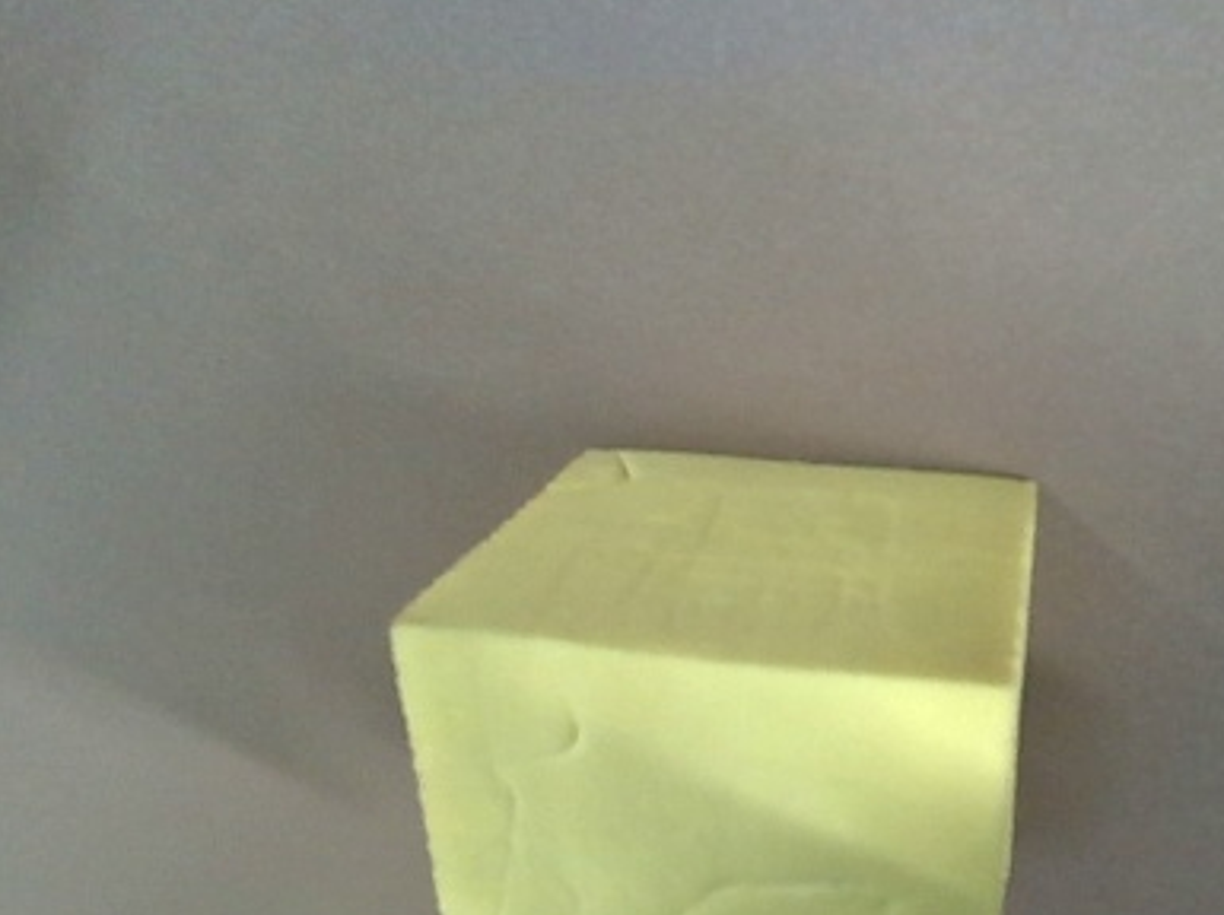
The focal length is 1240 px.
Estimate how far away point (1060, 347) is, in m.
0.157
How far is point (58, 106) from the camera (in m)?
0.173
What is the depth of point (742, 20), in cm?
14.9
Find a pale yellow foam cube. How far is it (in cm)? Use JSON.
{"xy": [713, 687], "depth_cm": 11.9}
